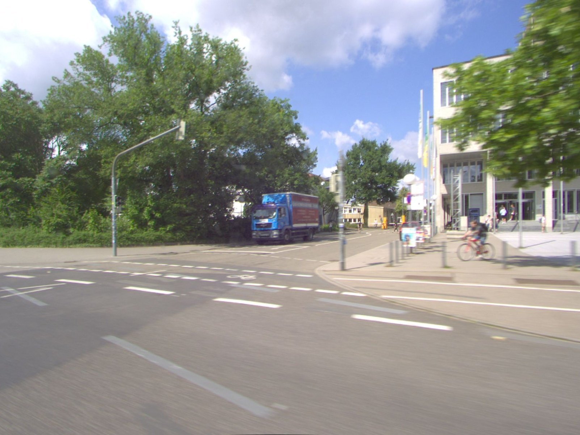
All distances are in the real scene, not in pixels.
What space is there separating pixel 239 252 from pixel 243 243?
897 cm

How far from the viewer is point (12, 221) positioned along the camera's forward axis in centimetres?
2566

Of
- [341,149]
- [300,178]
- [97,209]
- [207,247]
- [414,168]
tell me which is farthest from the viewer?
[414,168]

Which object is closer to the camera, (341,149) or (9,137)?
(341,149)

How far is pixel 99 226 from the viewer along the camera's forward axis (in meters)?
24.4

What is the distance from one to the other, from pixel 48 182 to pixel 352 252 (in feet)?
71.3

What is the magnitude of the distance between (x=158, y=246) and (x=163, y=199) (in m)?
3.61

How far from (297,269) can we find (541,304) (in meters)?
7.18

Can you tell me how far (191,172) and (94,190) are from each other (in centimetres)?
1289

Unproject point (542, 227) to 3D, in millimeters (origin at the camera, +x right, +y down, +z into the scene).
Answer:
(27447, 1101, 40191)

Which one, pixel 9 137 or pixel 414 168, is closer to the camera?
pixel 9 137

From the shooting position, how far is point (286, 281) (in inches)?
389

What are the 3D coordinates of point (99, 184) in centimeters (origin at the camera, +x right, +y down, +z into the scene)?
(-1710, -288, 3125)

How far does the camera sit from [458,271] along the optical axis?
10889mm

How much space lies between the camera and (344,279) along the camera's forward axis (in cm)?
1027

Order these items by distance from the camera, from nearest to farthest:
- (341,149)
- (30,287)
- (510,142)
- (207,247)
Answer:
(30,287)
(510,142)
(341,149)
(207,247)

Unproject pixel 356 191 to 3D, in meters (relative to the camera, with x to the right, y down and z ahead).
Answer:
(13.49, -5.08, 73.64)

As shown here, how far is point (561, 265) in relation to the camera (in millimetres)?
12533

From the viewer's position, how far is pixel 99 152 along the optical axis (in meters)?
28.9

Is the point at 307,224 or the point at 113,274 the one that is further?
the point at 307,224

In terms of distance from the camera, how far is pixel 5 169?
88.2ft

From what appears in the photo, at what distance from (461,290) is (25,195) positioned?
30059 millimetres

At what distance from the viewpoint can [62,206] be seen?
78.6 ft
